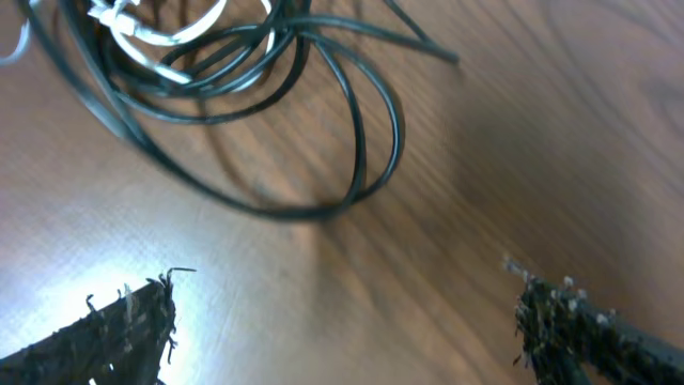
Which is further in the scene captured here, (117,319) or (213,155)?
(213,155)

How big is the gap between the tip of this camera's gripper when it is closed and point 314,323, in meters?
0.11

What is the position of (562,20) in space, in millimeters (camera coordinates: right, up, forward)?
(159, 120, 243)

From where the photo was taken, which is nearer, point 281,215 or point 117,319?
point 117,319

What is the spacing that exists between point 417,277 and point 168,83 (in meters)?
0.18

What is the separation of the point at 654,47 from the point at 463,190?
0.19 m

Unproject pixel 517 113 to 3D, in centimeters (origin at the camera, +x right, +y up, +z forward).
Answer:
(11.9, 5.1, 22.9)

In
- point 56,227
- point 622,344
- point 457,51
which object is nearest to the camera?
point 622,344

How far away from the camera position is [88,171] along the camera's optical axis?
190 mm

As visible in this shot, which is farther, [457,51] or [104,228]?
[457,51]

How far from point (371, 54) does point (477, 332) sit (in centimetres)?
18.3

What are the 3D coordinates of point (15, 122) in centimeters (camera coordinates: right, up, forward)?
(-17.7, 3.7, 18.8)

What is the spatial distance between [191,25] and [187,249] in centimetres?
13.2

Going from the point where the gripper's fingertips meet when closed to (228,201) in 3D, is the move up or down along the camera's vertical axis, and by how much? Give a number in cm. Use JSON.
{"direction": "up", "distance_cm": 2.9}

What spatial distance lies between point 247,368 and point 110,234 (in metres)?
0.10

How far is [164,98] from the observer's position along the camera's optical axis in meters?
0.20

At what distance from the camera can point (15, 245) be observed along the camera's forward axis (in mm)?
181

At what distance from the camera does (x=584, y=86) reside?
0.24 meters

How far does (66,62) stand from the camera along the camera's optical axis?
0.640ft

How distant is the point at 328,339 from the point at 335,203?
77 mm

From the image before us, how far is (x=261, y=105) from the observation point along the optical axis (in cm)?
20.6

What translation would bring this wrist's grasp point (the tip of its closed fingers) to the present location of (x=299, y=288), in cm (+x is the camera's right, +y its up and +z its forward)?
(-2.2, -2.0, 10.2)

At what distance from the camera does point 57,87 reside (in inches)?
7.59

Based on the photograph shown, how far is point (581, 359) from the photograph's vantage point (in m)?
0.07

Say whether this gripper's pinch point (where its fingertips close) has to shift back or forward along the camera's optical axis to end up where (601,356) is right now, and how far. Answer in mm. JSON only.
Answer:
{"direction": "back", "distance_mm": 33}

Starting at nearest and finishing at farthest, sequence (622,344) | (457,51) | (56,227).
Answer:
(622,344) → (56,227) → (457,51)

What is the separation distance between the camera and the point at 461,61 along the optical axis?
0.749ft
